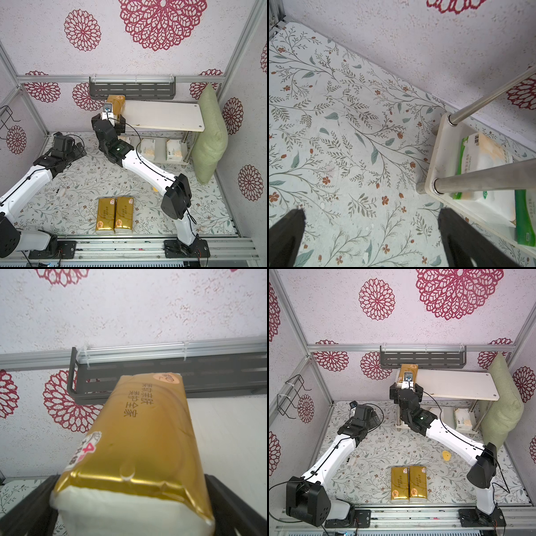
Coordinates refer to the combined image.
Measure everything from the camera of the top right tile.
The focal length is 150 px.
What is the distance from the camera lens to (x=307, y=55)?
0.342m

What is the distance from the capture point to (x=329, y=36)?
40.9 centimetres

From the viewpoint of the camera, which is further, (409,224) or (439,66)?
(439,66)

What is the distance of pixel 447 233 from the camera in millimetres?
92

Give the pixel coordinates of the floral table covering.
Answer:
(311, 138)

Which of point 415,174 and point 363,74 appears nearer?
point 415,174

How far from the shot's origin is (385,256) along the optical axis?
27.5cm

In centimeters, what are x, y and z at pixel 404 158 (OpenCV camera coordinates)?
(0.2, 5.6, 36.4)

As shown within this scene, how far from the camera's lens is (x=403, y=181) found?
0.342 metres

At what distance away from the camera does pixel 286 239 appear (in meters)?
0.066

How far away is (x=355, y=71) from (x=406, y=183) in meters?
0.300

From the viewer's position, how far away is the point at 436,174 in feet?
1.023

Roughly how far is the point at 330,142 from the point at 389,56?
0.954ft

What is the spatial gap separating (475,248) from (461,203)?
0.825ft

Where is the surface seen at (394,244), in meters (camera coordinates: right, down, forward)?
(-0.018, 0.198, 0.289)

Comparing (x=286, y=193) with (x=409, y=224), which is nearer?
(x=286, y=193)

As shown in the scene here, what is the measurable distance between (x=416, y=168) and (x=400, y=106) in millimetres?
159

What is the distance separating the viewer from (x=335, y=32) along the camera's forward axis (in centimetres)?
40.1
